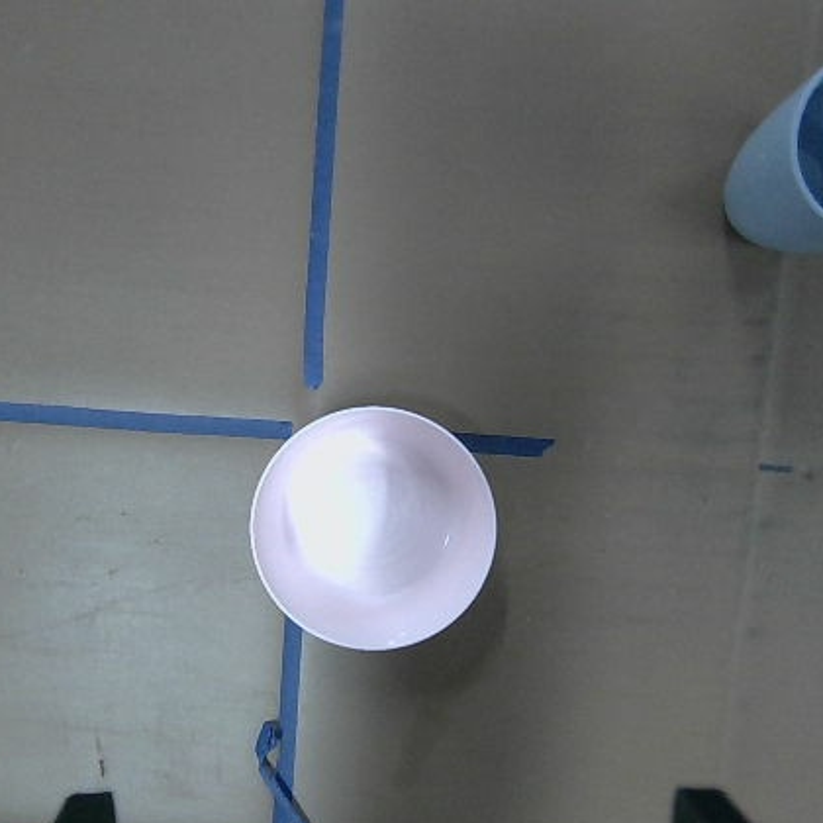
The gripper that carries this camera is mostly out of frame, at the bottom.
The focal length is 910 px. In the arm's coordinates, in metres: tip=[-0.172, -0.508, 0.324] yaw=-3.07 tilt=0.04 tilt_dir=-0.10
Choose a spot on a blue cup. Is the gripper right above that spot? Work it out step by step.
Blue cup: pixel (804, 191)
Where the gripper would land: (375, 522)
Offset right in the picture ≈ 0.169 m
Offset up in the picture ≈ 0.148 m
Picture right, in the arm's axes = (cos(yaw), sin(yaw)) = (cos(-3.07), sin(-3.07)) = (-0.997, -0.072)
Picture up, in the arm's axes = (-sin(yaw), cos(yaw)) = (0.072, -0.997)
Move = offset right * picture right + offset up * picture up = 0.169 * (-0.997, -0.072) + 0.148 * (0.072, -0.997) = (-0.158, -0.160) m
Goal = tip + move = (-0.172, -0.508) + (-0.158, -0.160) = (-0.330, -0.668) m
Distance to move = sqrt((-0.158)^2 + (-0.160)^2) = 0.225 m
Lined up (within 0.02 m)? 0.225 >= 0.02, so no
